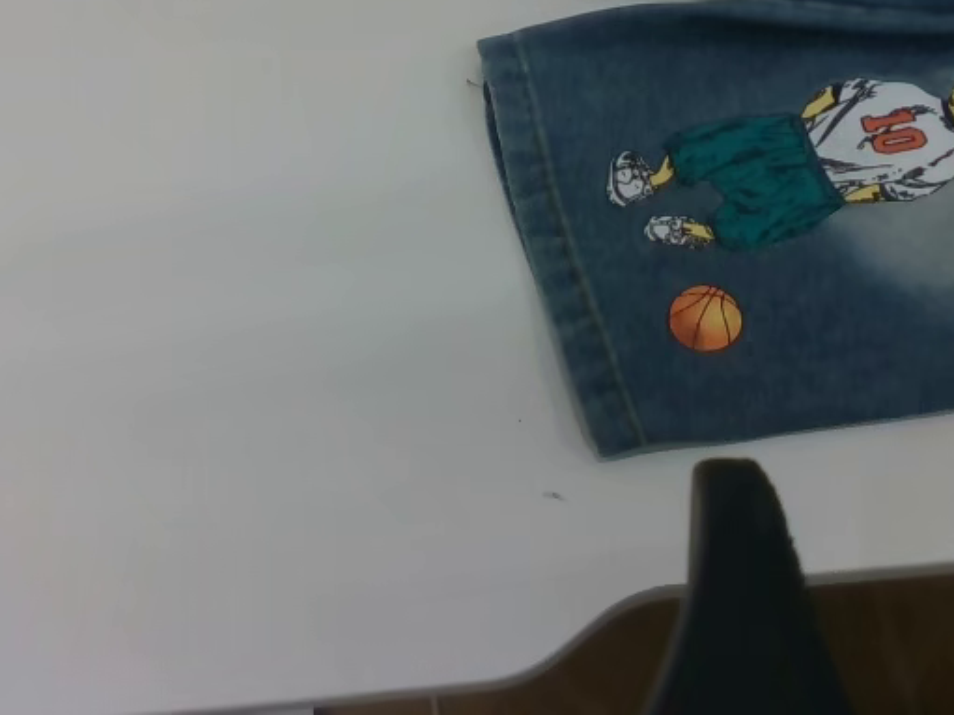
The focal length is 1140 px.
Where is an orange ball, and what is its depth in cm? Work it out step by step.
Pixel: (706, 318)
Opposite edges: (669, 319), (742, 319)
Size in pixels = 742 - 669 = 73 px
Physical size: about 2.7 cm
Distance from the camera = focal length * physical size / size in pixels = 1140 * 2.7 / 73 = 42.2 cm
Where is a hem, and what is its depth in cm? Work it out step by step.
Pixel: (516, 122)
Opposite edges: (526, 256), (572, 241)
Size in pixels = sqrt((572 - 526)^2 + (256 - 241)^2) = 48 px
Physical size: about 1.9 cm
Distance from the camera = focal length * physical size / size in pixels = 1140 * 1.9 / 48 = 45.1 cm
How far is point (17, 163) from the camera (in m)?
0.475
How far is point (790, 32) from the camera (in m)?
0.495
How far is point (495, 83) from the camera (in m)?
0.489
